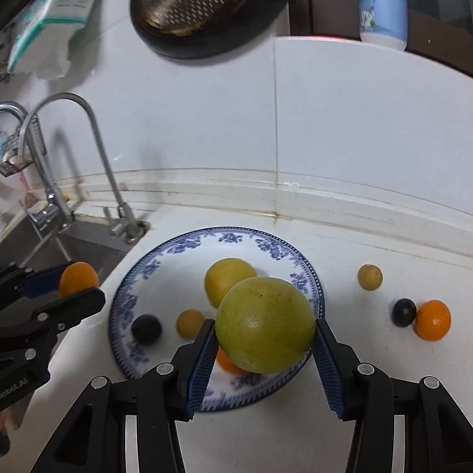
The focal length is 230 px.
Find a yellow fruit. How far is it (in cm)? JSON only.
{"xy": [264, 321], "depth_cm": 9.5}
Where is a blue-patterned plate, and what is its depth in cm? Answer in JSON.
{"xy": [165, 285], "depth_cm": 24.1}
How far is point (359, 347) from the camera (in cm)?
18.7
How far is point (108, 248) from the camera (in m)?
0.33
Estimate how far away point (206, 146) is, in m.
0.30
